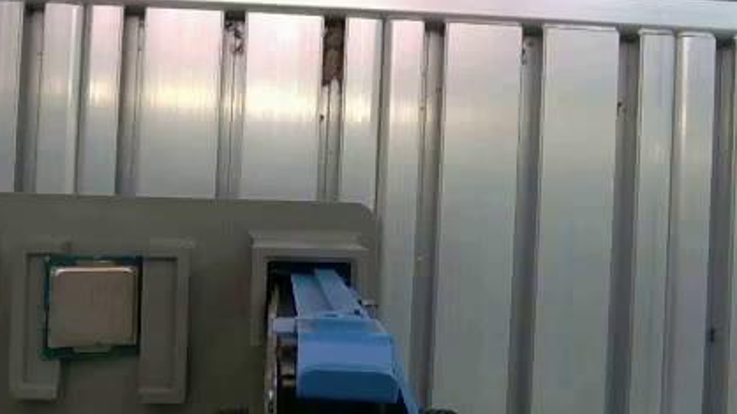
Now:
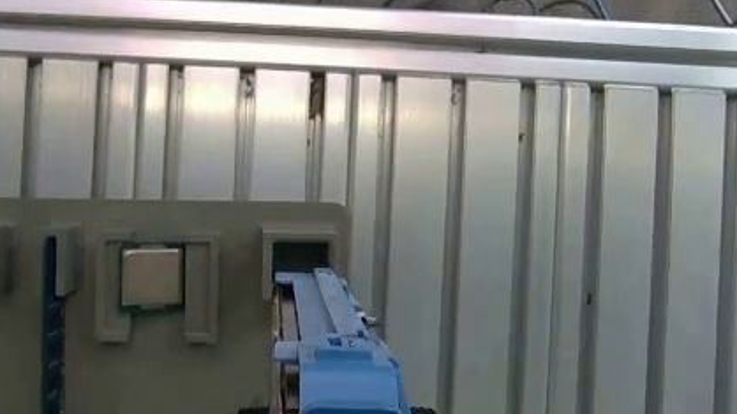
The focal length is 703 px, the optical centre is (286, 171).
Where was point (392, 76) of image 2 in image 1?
[438, 24]
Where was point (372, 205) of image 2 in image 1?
[412, 209]
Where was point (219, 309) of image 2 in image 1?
[194, 354]
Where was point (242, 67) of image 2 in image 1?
[228, 11]
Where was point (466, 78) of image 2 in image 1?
[543, 26]
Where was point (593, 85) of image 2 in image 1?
[719, 36]
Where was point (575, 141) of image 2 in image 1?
[695, 115]
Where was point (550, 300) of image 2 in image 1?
[662, 338]
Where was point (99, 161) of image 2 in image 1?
[25, 143]
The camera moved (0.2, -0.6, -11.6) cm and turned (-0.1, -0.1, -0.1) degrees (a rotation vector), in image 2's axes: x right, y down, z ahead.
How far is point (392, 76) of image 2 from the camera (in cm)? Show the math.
Match in image 1: (438, 24)
Lens distortion: small
With the camera's turn undone = (438, 24) rotated by (0.1, 0.1, 0.1) degrees = (440, 23)
Shift in y = 23 − 76 = -53 px
Pixels from centre = 23 − 171 = -148 px
Depth = (focal length × move down − pixels from centre × move ahead) / shift = (703 × (-0.6) − (-148) × (-11.6)) / (-53) = (-421.8 − 1716.8) / (-53) = -2138.6 / (-53) = 40.4 cm
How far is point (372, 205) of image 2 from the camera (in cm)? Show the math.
Match in image 1: (412, 209)
Lens distortion: small
With the camera's turn undone = (412, 209) rotated by (0.1, 0.1, 0.1) degrees = (413, 208)
Shift in x = 413 − 372 = 41 px
Pixels from centre = 413 − 286 = 127 px
Depth = (focal length × move right − pixels from centre × move ahead) / shift = (703 × 0.2 − 127 × (-11.6)) / 41 = (140.6 − (-1473.2)) / 41 = 1613.8 / 41 = 39.4 cm
